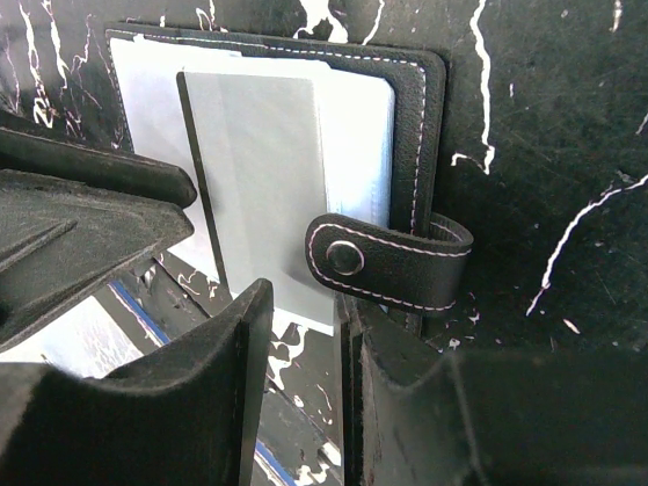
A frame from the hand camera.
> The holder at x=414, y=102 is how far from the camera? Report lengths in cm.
10.9cm.
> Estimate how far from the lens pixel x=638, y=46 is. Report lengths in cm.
8.0cm.
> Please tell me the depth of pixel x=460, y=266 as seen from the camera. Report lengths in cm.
10.8cm.
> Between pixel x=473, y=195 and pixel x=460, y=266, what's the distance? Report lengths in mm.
19mm.
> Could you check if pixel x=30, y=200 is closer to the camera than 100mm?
Nope.
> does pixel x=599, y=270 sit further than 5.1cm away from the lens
Yep.
